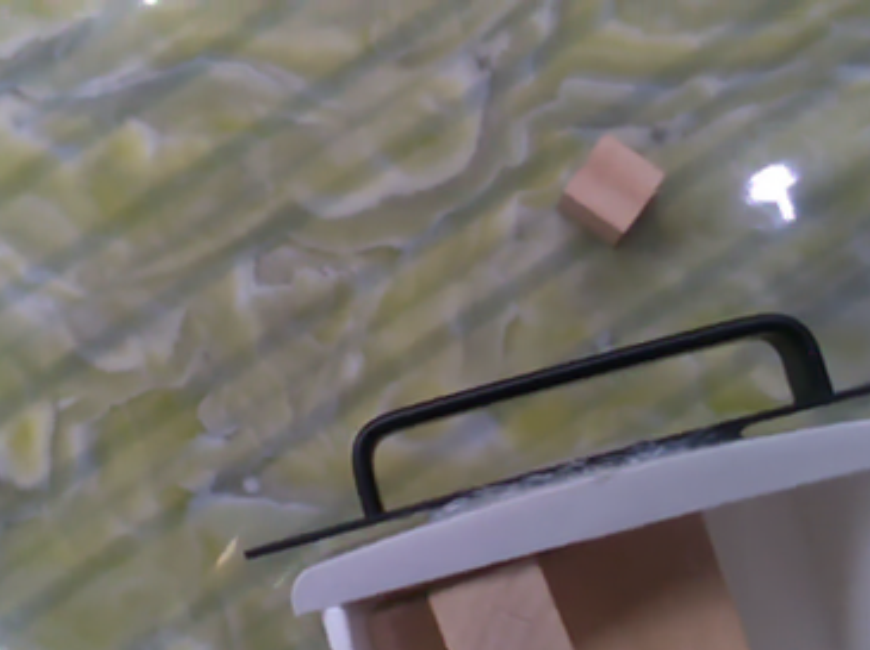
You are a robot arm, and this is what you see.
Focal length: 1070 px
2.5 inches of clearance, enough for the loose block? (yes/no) yes
